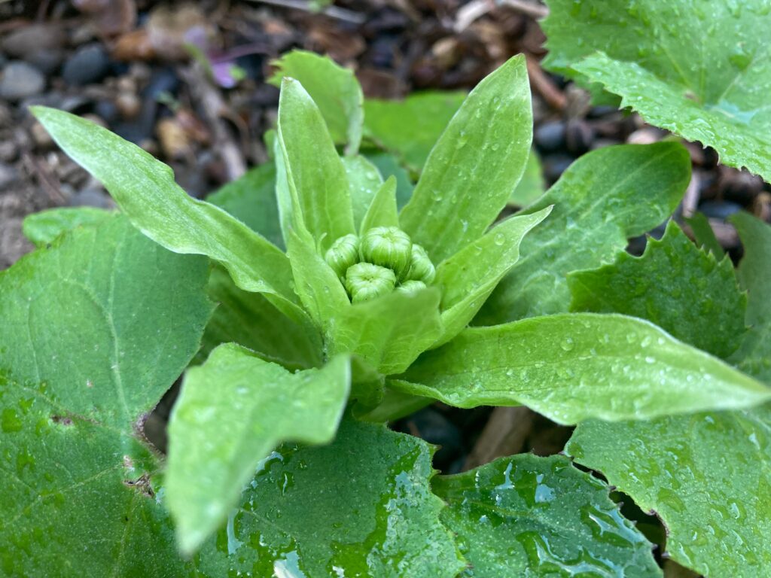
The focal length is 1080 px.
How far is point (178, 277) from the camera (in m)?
0.26
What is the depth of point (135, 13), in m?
0.42
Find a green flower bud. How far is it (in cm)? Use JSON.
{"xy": [387, 248], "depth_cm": 25.5}
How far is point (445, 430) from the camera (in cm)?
31.7
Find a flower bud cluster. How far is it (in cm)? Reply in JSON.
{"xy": [380, 263], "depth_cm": 25.7}
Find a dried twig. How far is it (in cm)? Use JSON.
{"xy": [501, 436], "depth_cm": 30.7}
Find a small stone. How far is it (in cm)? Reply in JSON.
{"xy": [86, 65], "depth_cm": 40.2}
